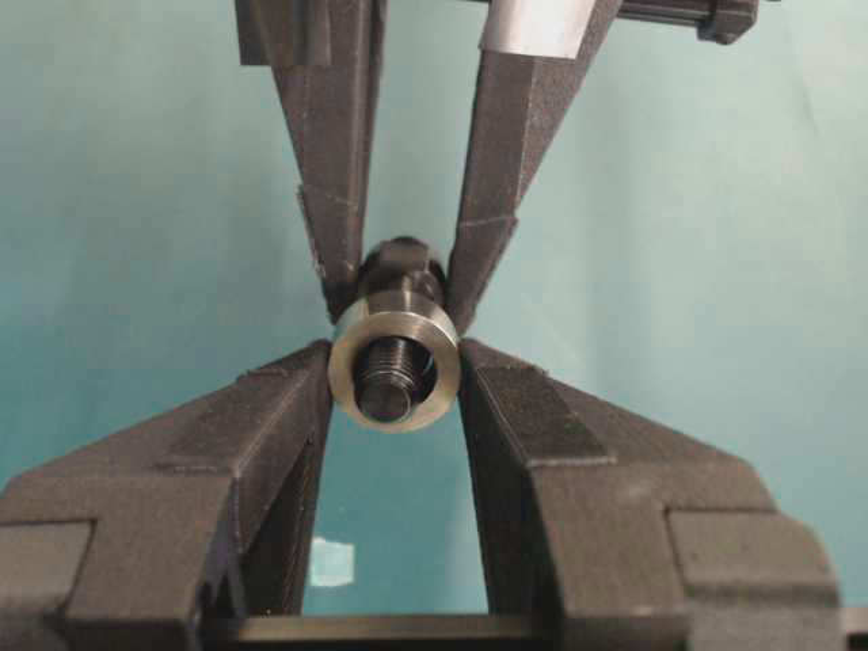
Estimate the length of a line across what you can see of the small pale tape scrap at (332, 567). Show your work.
Physical span ~ 1.3 cm
Opposite edges: (330, 588), (335, 542)
Span in pixels = sqrt((335 - 330)**2 + (588 - 542)**2) = 46 px
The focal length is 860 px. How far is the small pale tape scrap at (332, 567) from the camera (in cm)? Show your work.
Depth = focal length * physical span / span in pixels = 860 * 1.3 / 46 = 24.3 cm
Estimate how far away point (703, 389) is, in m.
0.291
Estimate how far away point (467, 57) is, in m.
0.364
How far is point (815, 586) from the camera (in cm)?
6.8
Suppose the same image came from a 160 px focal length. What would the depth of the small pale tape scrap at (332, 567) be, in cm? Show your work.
Depth = focal length * physical span / span in pixels = 160 * 1.3 / 46 = 4.5 cm
